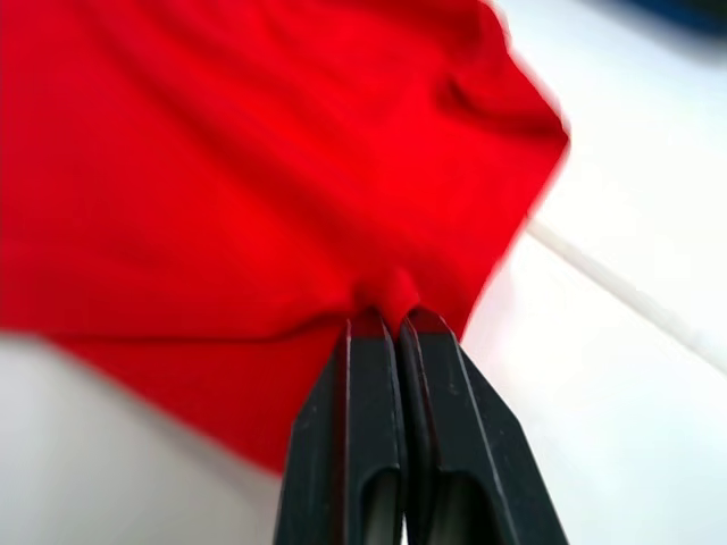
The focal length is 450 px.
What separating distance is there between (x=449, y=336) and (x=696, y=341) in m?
0.128

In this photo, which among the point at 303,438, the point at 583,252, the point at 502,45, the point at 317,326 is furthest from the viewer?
the point at 502,45

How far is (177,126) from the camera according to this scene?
17.0 cm

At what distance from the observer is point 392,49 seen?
0.221 metres

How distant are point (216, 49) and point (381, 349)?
17.9 centimetres

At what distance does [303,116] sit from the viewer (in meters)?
0.179

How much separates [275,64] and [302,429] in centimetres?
18.1

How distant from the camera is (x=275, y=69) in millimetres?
195

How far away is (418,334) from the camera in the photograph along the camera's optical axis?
0.242 feet

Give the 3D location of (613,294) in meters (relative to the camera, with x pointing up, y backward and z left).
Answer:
(-0.009, -0.157, -0.087)

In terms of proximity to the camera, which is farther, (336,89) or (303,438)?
(336,89)

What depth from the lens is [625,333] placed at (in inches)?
5.89

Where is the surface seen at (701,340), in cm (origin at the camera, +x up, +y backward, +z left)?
(-2.4, -15.3, -11.6)

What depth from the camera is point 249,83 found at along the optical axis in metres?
0.187

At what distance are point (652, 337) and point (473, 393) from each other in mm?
119

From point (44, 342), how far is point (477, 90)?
0.619ft

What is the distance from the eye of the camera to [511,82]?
206 mm

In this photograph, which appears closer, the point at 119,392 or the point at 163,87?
the point at 119,392

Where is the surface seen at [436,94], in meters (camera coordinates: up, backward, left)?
(0.080, -0.205, -0.032)

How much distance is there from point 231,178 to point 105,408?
0.081 meters

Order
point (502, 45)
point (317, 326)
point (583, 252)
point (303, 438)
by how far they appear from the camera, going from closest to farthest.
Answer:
point (303, 438)
point (317, 326)
point (583, 252)
point (502, 45)

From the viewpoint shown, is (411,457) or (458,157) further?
(458,157)

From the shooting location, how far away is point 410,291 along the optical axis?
0.106m
